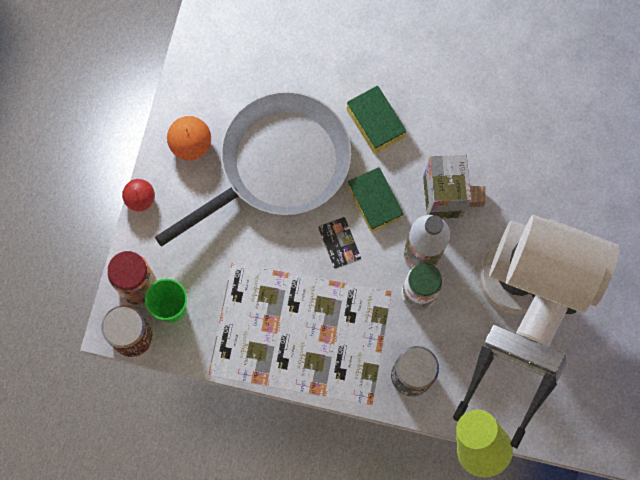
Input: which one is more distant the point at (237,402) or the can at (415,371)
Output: The point at (237,402).
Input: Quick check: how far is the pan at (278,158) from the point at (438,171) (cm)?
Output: 31 centimetres.
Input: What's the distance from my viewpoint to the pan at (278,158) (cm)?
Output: 207 centimetres.
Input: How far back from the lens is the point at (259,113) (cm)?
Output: 207 centimetres.
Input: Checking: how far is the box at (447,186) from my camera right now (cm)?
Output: 194 centimetres.
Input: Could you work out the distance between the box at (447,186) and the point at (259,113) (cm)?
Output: 39 centimetres.
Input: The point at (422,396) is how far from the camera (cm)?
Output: 196 centimetres.
